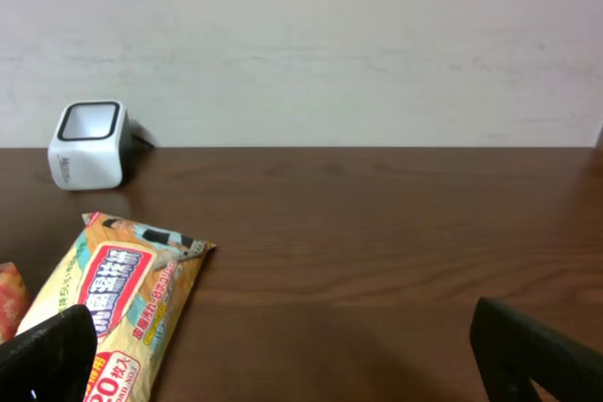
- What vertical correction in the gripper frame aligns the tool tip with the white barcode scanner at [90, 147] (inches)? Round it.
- Down by 2 inches
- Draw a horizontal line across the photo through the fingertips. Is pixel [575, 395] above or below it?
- Below
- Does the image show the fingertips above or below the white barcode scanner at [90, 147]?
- Below
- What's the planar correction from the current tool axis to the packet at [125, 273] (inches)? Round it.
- Left by 4 inches, then down by 4 inches
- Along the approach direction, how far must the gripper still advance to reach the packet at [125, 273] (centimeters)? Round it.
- 15 centimeters
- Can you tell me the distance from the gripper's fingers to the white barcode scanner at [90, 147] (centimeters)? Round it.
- 45 centimeters
